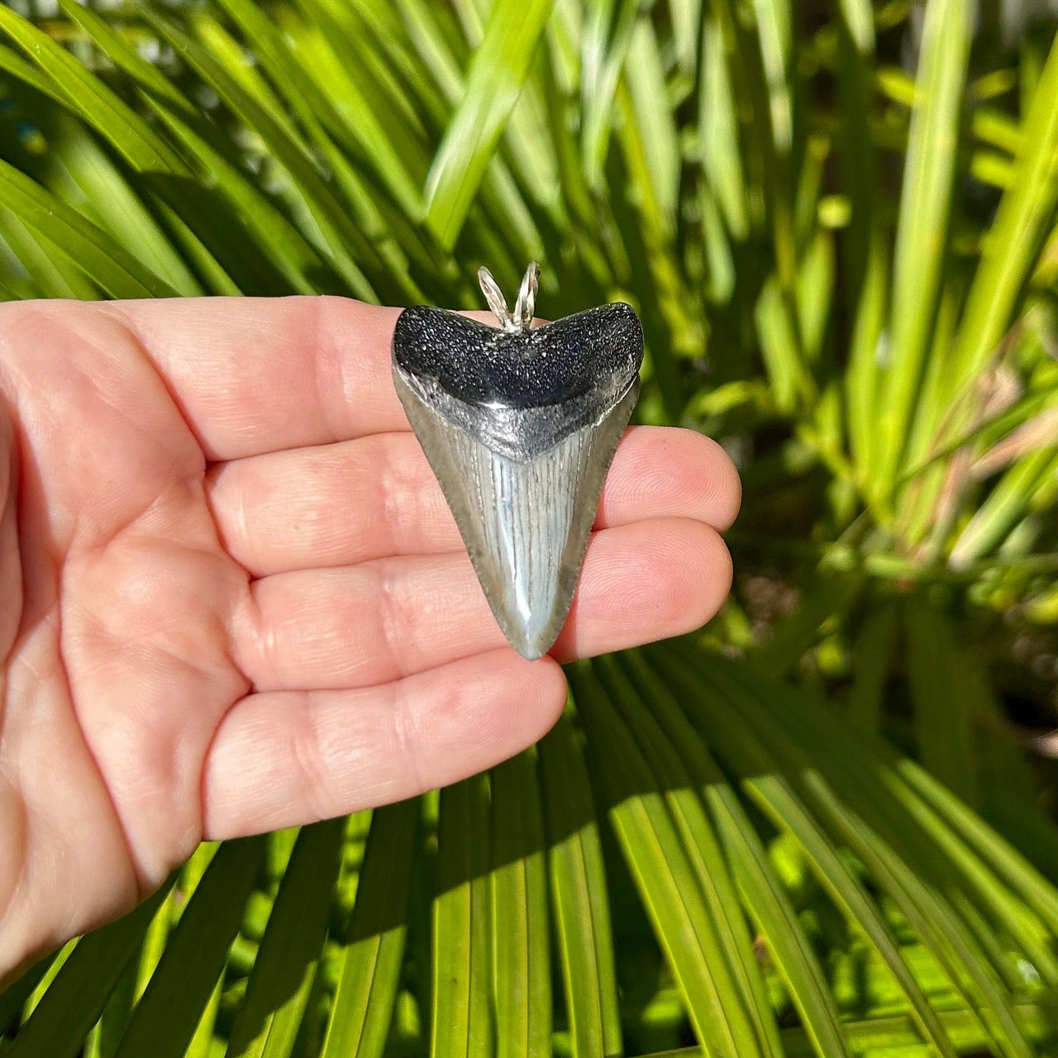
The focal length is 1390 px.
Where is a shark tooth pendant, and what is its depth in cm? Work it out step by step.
Position in the image: (520, 438)
Edge pixels: (529, 267), (536, 657)
Apparent size = sqrt((536 - 529)**2 + (657 - 267)**2) = 390 px
Actual size ~ 5.7 cm
Depth = focal length * actual size / apparent size = 1390 * 5.7 / 390 = 20.3 cm
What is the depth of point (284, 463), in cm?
20.5
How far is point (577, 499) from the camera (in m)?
0.203
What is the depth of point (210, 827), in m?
0.188
